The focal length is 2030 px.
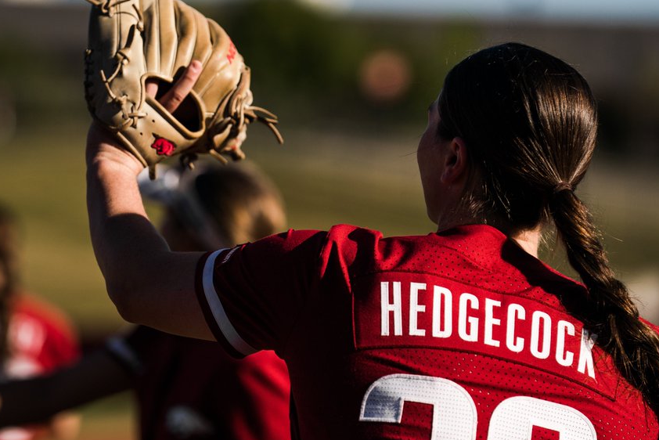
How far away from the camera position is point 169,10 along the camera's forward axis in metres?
3.98

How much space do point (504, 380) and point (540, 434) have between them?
0.34ft

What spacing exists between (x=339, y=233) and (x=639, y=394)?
1.87 feet

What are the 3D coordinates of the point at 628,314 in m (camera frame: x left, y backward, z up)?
(-0.50, -3.40, -0.16)

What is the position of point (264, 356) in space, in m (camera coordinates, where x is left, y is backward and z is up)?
(0.18, -5.54, -0.37)

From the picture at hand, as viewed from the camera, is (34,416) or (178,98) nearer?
(178,98)

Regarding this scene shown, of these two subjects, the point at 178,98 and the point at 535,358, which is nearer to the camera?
the point at 535,358

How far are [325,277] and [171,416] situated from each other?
238 cm

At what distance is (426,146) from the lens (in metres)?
3.65

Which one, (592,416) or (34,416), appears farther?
(34,416)

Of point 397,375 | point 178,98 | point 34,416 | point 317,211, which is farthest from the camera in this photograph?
point 317,211

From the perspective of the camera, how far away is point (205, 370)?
5.57 meters

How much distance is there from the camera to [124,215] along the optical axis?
3.54m

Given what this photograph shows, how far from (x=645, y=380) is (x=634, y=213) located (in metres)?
71.3

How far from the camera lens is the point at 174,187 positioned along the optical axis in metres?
6.19

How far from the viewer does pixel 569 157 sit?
3541 mm

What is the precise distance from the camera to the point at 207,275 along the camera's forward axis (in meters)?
3.32

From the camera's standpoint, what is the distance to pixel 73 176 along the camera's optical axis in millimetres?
72542

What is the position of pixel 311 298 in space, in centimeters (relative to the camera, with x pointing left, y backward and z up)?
(3, -326, -13)

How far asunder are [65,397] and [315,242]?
2.34m

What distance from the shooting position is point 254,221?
6.07m

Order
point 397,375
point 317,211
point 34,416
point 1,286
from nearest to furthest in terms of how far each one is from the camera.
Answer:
point 397,375 → point 34,416 → point 1,286 → point 317,211

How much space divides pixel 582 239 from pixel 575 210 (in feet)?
0.17
